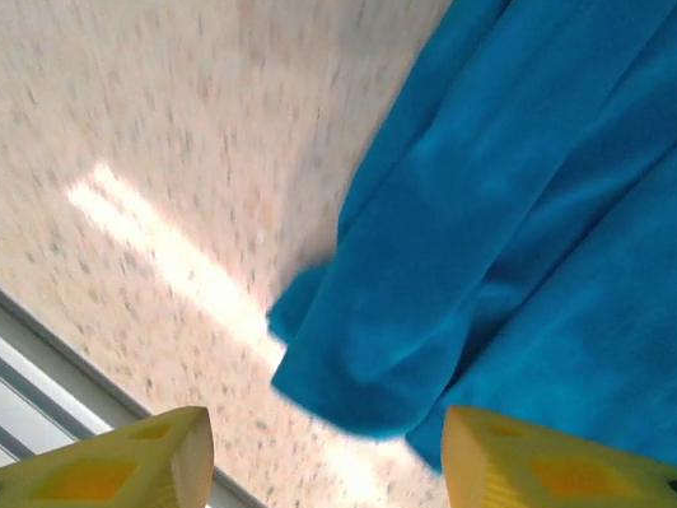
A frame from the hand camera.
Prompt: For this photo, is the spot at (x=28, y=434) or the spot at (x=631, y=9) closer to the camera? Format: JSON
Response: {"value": "spot at (x=631, y=9)"}

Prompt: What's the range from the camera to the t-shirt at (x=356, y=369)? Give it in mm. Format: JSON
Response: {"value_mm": 191}

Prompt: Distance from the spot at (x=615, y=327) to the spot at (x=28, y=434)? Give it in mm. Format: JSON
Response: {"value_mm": 265}

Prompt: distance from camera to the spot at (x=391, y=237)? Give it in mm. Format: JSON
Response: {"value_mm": 190}

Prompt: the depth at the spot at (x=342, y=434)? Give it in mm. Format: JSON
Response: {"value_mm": 221}

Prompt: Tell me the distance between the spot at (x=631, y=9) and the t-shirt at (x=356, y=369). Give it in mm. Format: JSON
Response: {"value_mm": 158}

